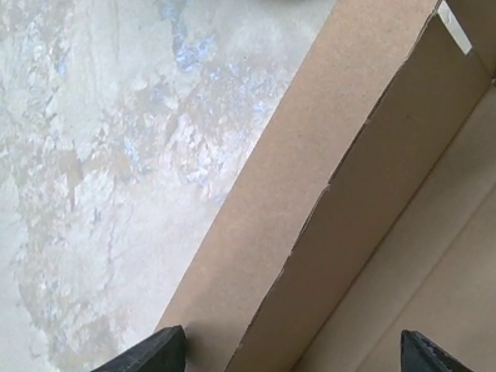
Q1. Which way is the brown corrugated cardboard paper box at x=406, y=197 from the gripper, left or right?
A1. right

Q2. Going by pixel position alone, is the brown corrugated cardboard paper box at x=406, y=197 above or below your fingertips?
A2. above

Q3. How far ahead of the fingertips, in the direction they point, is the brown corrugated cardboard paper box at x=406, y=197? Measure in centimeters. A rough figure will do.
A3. 10

